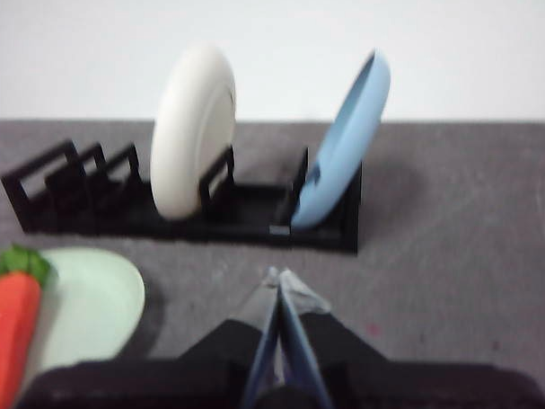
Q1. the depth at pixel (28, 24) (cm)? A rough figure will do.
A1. Roughly 83 centimeters from the viewpoint.

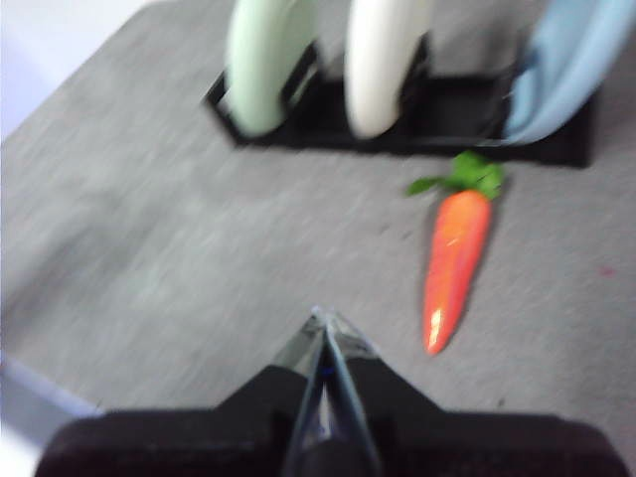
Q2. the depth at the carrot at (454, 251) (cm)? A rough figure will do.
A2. Roughly 36 centimeters from the viewpoint.

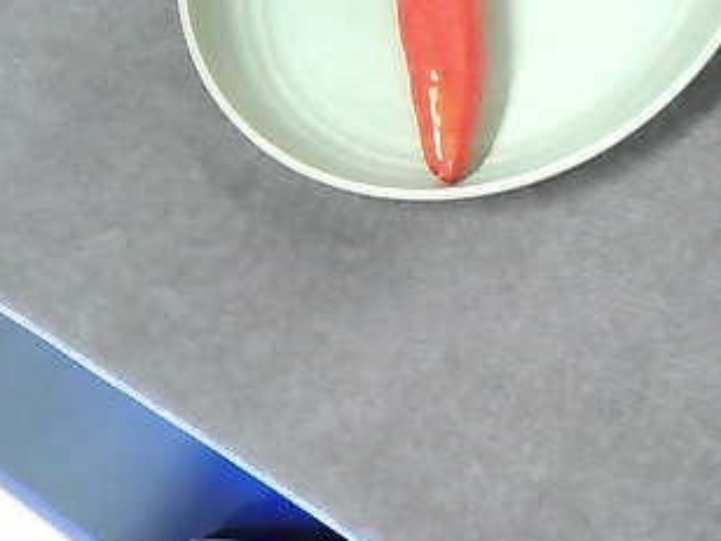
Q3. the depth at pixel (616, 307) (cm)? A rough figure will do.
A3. Roughly 33 centimeters from the viewpoint.

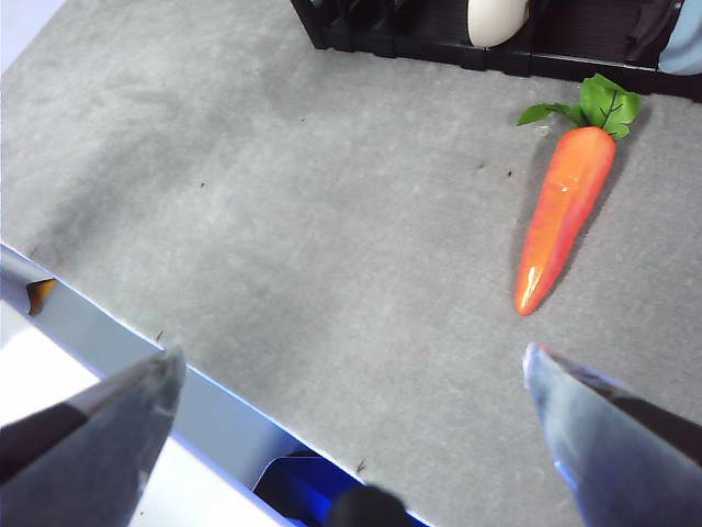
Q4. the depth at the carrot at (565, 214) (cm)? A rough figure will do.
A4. Roughly 34 centimeters from the viewpoint.

